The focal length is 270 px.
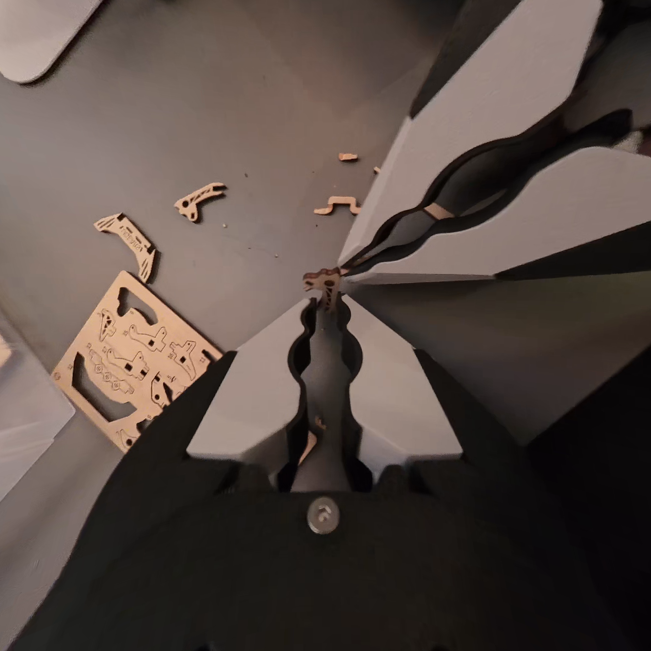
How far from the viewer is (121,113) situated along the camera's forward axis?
0.189 metres

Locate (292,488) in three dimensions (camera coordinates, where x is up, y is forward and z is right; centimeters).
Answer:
(-9.5, 15.9, -1.9)

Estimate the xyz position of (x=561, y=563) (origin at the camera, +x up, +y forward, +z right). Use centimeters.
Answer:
(-4.1, 4.7, 4.0)

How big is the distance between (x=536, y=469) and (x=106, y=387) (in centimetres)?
25.5

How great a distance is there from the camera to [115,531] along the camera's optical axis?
5.1 centimetres

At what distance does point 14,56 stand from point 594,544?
478 mm

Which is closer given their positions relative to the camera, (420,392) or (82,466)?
(420,392)

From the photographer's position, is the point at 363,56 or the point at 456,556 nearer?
the point at 456,556

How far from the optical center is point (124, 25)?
19.1 centimetres

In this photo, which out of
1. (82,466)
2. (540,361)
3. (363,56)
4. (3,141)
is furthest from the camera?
(3,141)

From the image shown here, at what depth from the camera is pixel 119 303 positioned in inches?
7.07

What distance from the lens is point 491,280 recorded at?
145 mm

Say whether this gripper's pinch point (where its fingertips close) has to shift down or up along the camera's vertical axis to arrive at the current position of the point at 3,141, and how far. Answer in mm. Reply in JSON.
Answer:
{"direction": "up", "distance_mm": 124}

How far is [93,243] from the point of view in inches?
7.45

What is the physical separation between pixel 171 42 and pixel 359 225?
0.665 ft

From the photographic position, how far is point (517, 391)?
0.461ft

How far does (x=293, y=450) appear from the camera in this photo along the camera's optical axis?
7.5 centimetres

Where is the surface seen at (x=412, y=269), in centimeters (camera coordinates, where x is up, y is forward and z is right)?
(2.2, 10.7, 3.4)

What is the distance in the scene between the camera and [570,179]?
7.3 cm

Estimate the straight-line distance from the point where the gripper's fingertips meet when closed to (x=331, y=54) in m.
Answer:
0.149

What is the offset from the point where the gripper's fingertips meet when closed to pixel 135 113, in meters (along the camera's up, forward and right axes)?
(0.130, 0.036, -0.130)

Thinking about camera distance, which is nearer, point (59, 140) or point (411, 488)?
point (411, 488)

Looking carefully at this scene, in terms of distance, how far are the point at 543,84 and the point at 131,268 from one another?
8.62 inches

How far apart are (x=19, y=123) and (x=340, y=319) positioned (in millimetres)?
291

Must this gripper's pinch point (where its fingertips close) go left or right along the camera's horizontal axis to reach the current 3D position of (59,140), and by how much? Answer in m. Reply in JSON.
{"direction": "left", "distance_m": 0.192}

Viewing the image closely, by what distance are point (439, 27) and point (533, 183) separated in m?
0.149

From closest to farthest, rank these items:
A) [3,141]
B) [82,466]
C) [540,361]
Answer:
[540,361], [82,466], [3,141]
